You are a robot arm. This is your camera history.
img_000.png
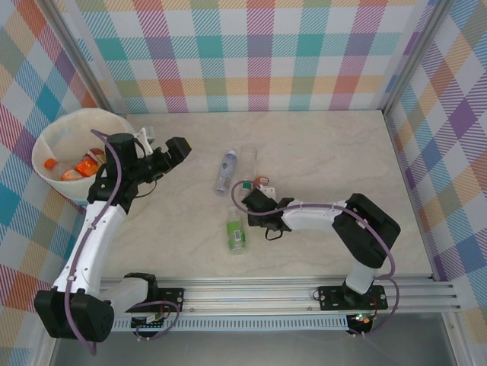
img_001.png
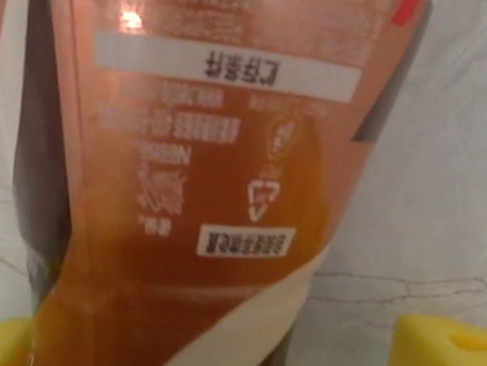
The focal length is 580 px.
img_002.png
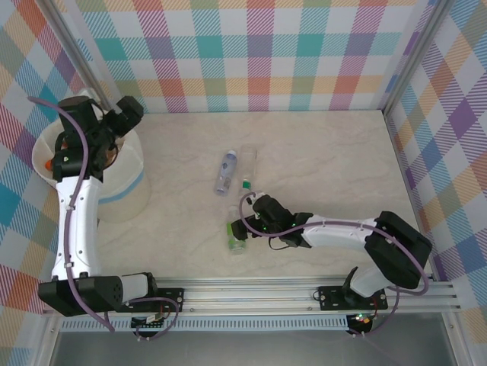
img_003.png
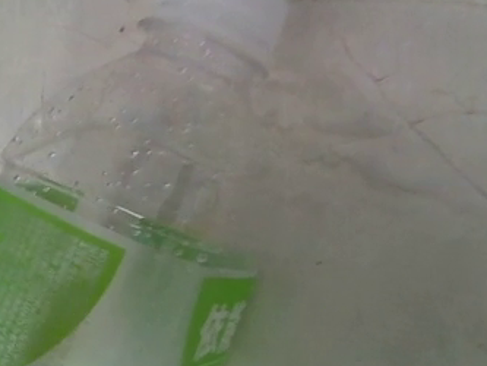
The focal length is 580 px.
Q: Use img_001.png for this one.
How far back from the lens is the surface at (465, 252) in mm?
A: The depth is 101 mm.
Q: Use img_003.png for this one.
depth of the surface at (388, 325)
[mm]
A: Approximately 144 mm.
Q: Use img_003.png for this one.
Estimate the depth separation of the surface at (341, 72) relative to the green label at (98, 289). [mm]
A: I'd say 50 mm.
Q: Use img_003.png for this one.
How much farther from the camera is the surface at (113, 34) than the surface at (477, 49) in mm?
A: It's 33 mm deeper.
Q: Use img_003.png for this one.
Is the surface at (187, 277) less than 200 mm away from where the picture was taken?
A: yes
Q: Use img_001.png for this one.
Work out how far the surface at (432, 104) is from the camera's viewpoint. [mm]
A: I'd estimate 100 mm.
